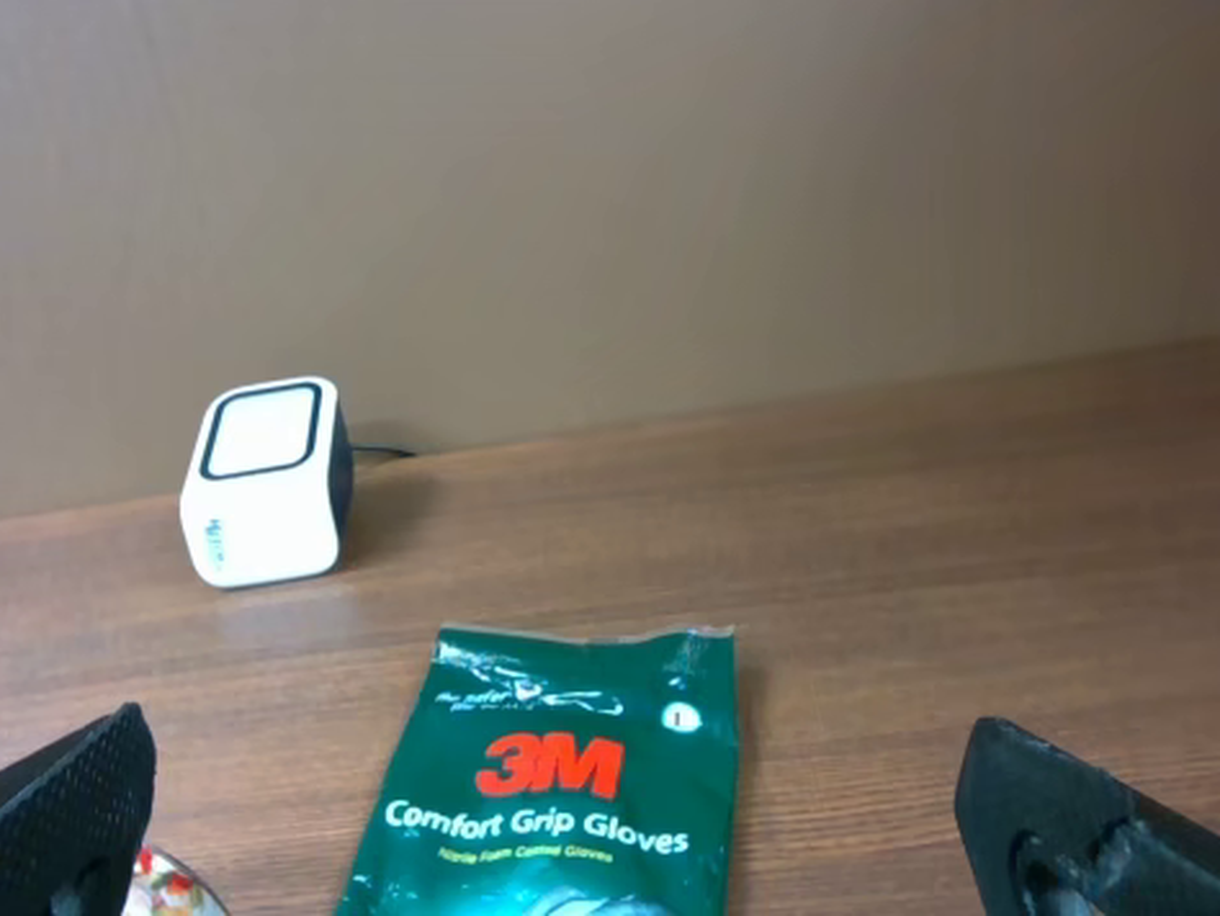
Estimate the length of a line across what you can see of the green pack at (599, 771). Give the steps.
True size: about 13.4 cm
Endpoints: (387, 771), (734, 771)
Size in pixels = 734 - 387 = 347 px
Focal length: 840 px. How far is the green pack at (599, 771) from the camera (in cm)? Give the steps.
Distance = focal length * true size / size in pixels = 840 * 13.4 / 347 = 32.4 cm
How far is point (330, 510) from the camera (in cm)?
49.1
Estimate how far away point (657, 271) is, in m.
0.589
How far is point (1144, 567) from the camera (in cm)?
39.8
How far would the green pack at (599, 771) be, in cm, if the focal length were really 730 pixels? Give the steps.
Distance = focal length * true size / size in pixels = 730 * 13.4 / 347 = 28.2 cm
